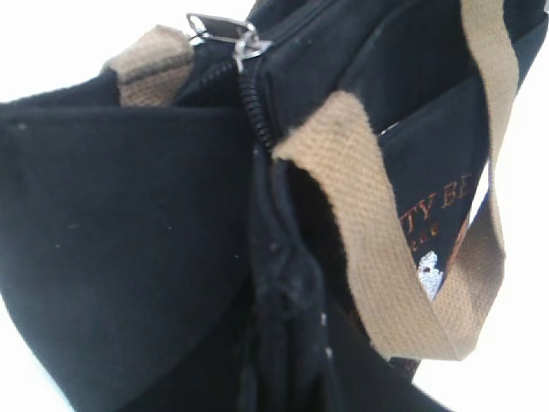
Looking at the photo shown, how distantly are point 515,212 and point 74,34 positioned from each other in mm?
363

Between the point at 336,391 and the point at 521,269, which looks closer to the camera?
the point at 336,391

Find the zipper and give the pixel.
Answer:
(255, 103)

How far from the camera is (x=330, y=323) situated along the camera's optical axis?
0.087 m

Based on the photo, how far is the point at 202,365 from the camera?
0.243 feet

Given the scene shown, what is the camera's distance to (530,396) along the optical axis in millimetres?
206

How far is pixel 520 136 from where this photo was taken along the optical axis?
303mm

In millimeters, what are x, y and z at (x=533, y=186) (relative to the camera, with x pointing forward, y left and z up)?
(278, -167, 5)

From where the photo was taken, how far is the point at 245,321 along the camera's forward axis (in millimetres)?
89

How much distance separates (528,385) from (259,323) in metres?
0.188

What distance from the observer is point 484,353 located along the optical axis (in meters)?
0.217

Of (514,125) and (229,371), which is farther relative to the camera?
(514,125)

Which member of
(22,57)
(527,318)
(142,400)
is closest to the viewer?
(142,400)

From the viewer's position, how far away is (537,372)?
21.3 cm

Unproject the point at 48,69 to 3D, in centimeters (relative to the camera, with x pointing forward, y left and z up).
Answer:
(33.1, 17.8, 9.7)

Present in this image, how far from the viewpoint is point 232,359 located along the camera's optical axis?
0.076m

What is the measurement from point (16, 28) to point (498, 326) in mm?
420
